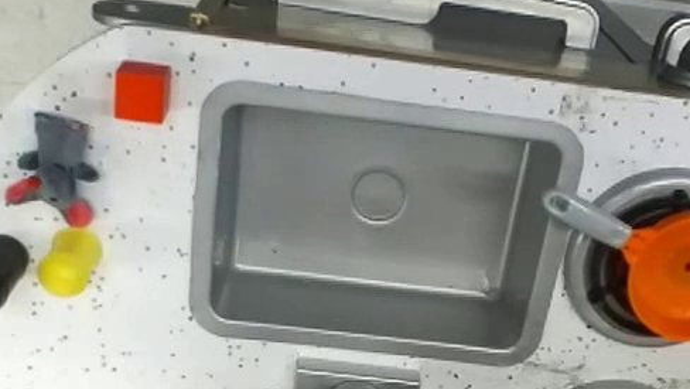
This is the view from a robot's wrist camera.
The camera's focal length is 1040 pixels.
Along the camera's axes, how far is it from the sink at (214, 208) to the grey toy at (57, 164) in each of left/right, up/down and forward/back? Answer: 9.8 centimeters to the left, 2.6 centimeters up, 2.7 centimeters back
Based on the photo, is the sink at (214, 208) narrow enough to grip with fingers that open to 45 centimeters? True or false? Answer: true
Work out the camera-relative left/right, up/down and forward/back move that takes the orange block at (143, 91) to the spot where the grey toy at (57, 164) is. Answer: 6.6 centimeters to the left, 4.0 centimeters down, 3.6 centimeters forward
